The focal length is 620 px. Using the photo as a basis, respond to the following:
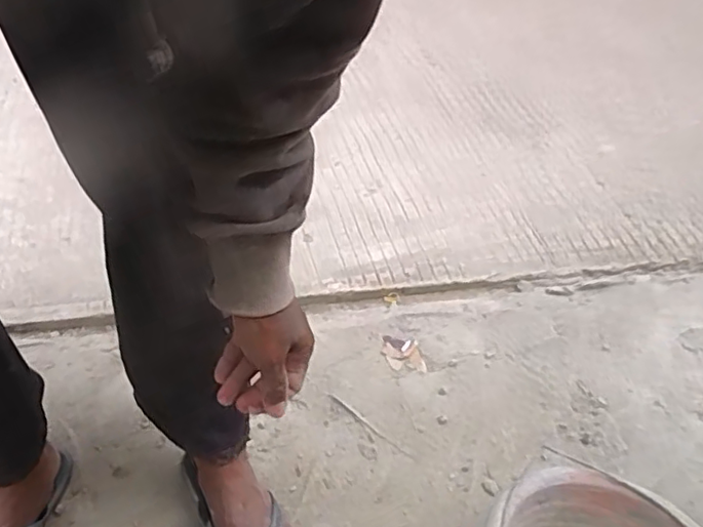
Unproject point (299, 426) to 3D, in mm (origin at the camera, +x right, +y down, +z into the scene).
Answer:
(-72, 225, 840)

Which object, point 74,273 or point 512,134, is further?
point 512,134

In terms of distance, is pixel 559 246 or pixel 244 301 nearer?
pixel 244 301

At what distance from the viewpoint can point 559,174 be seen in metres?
1.404

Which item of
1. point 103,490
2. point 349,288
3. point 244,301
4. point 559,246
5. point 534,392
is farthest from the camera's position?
point 559,246

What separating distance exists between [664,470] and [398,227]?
1.882 feet

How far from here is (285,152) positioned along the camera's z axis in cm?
39.2

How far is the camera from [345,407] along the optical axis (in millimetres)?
877

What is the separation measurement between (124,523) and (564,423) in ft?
2.024

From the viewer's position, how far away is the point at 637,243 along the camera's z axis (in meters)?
1.261

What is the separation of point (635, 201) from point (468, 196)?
0.332 m

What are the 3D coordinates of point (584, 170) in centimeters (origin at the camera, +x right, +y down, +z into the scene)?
(47.3, -18.4, 142.9)

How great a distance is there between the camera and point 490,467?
835 mm

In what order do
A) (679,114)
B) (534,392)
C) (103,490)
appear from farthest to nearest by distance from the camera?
(679,114) → (534,392) → (103,490)

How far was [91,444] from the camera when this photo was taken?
0.756 m

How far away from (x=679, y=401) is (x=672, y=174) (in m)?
0.655

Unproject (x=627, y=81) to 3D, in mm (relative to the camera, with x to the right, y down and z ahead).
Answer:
(712, -467, 1864)

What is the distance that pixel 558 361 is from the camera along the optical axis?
101.3cm

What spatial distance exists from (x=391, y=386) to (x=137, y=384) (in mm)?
397

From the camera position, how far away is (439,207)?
4.154ft

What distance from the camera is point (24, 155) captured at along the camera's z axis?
1203 millimetres

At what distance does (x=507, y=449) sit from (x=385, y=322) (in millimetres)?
275

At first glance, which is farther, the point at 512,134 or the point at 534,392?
the point at 512,134
